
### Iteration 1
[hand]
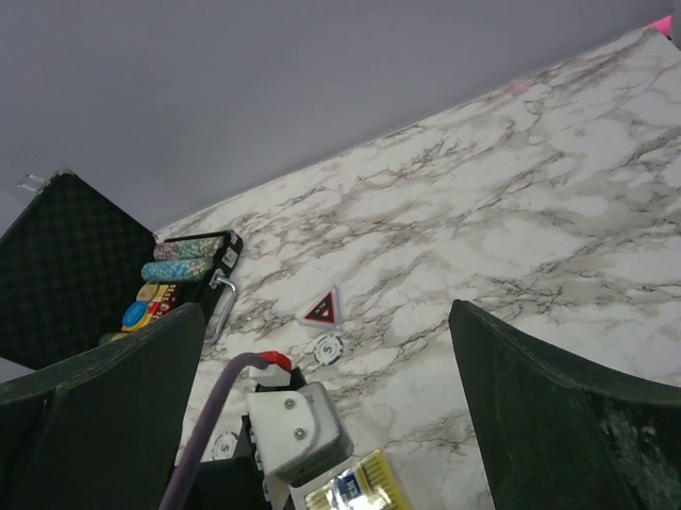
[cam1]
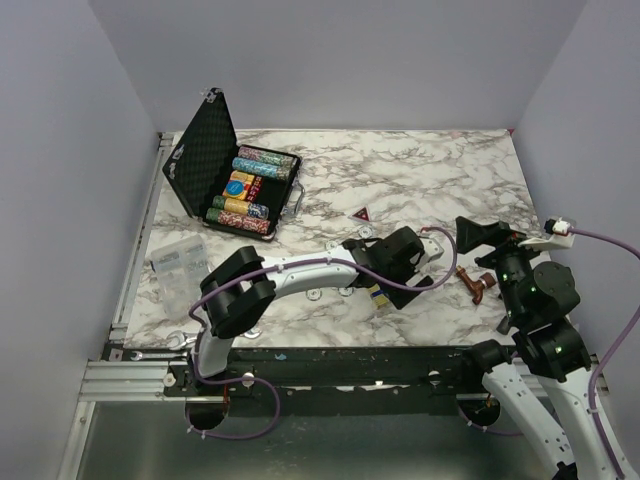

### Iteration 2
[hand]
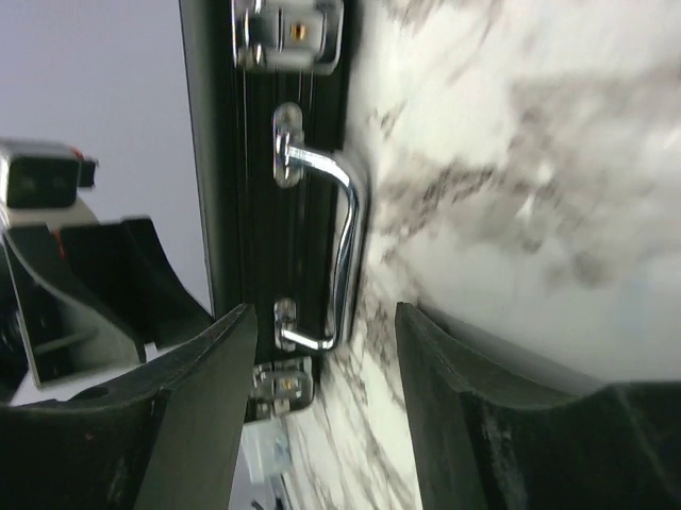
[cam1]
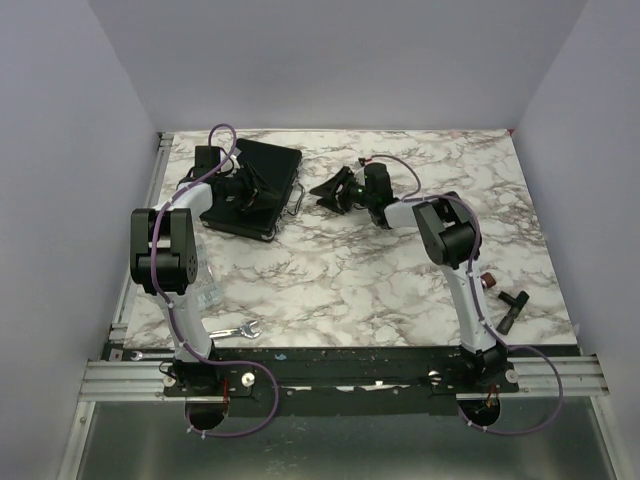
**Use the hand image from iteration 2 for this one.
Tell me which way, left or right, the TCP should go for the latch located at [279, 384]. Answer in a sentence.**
That's left.

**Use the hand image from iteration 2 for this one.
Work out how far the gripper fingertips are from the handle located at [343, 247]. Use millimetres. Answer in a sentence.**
I'd put it at 45 millimetres.

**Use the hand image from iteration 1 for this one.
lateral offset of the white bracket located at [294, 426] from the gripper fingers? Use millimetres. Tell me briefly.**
Roughly 20 millimetres left.

